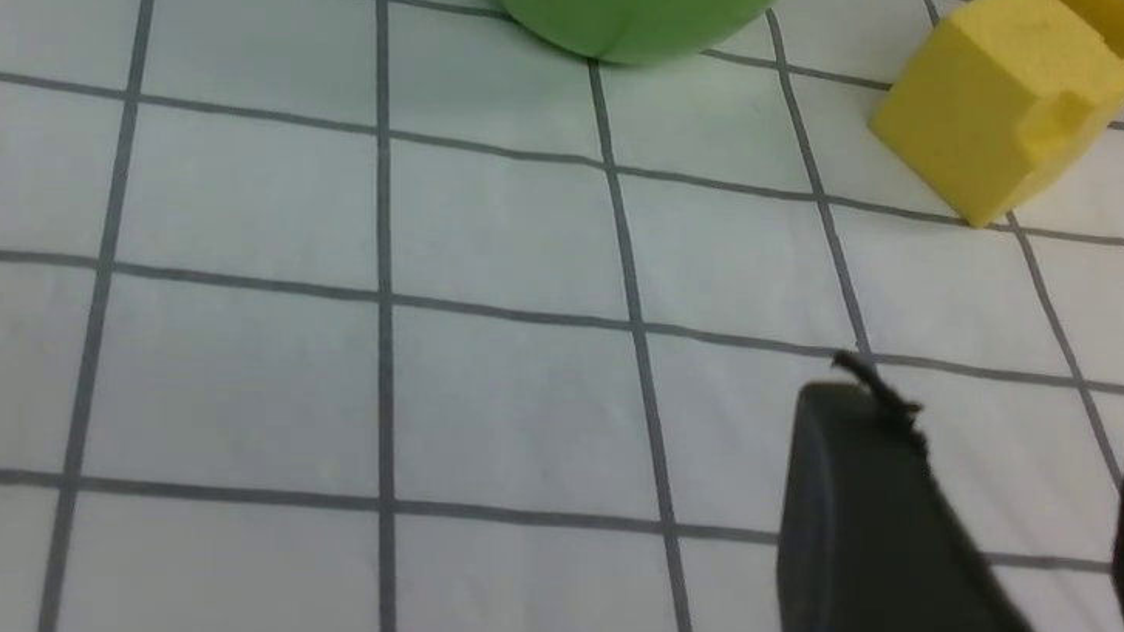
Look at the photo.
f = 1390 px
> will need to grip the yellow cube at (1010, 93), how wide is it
4.8 cm
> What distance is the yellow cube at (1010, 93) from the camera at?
28.7 cm
